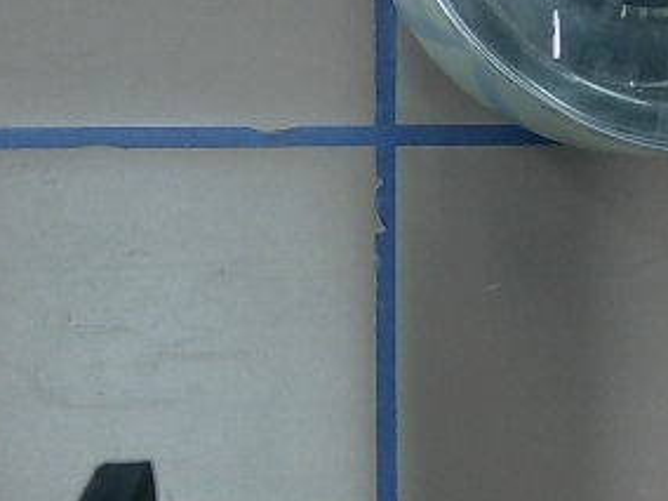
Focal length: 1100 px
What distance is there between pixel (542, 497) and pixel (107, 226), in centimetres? Close to 25cm.
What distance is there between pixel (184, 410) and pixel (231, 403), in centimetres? Close to 2cm.
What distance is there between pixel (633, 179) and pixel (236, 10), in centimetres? Close to 20cm.
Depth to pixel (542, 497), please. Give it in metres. Maybe 0.54m.
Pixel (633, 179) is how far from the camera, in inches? Roughly 20in from the viewpoint.
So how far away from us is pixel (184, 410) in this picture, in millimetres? The camera is 536mm from pixel (184, 410).
